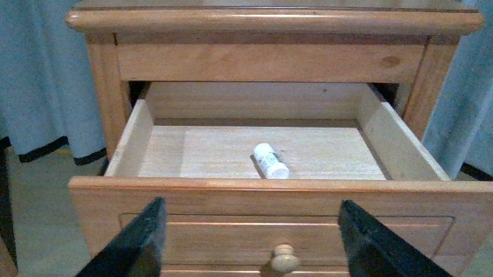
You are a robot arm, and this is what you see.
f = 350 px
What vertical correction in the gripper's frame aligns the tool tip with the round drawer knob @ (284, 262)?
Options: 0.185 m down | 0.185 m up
0.185 m down
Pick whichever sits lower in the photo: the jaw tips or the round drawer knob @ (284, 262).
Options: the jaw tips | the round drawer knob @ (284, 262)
the round drawer knob @ (284, 262)
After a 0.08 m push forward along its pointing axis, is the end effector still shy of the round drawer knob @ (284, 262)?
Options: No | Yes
Yes
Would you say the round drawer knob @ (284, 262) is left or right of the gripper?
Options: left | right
right
